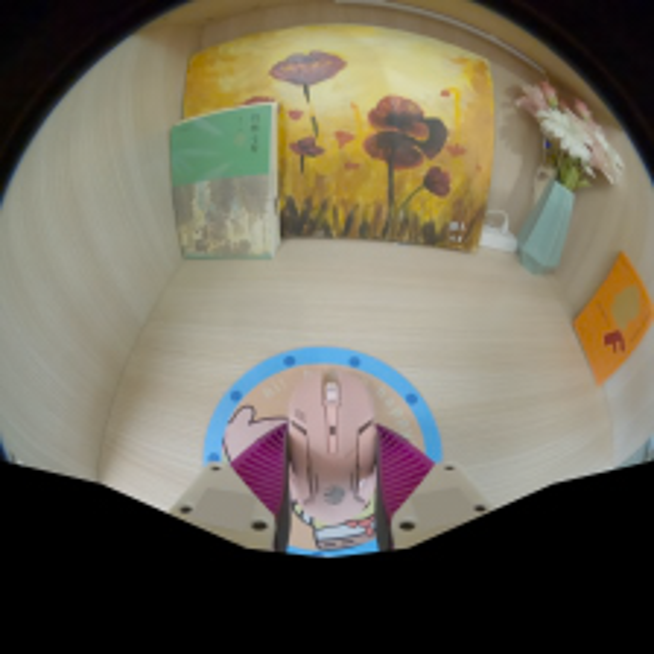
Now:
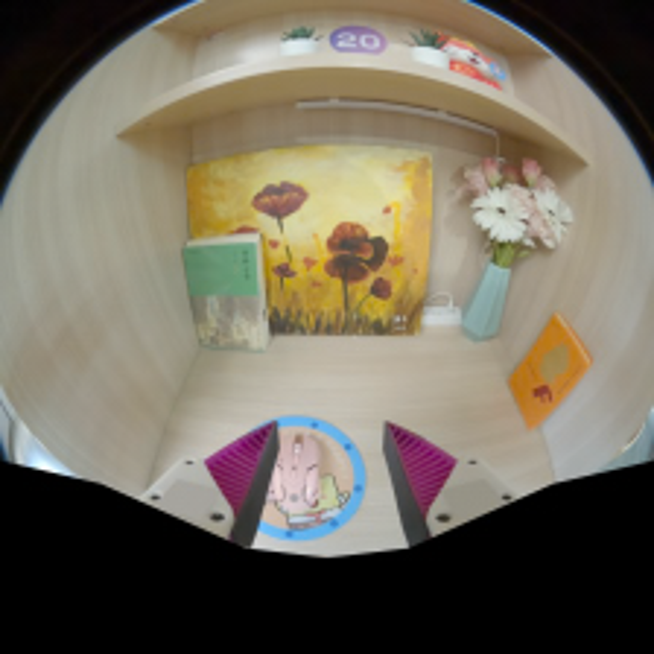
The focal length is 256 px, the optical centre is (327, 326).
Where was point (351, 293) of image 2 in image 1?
[399, 182]
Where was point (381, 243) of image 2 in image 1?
[438, 127]
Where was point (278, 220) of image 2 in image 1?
[304, 88]
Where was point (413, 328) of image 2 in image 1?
[470, 242]
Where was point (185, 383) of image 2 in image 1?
[157, 307]
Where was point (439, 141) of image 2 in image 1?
[490, 57]
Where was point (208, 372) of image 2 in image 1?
[190, 288]
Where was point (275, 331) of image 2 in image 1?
[288, 232]
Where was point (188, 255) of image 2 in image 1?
[176, 134]
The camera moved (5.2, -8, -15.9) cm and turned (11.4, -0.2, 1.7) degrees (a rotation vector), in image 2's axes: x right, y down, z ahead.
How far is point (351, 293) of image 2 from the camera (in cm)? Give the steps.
Same point in image 1: (399, 182)
Lens distortion: too large to triangulate
Depth by eye ≈ 51.6 cm
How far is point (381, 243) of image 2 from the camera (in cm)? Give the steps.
Same point in image 1: (438, 127)
Lens distortion: too large to triangulate
Depth by eye ≈ 46.4 cm
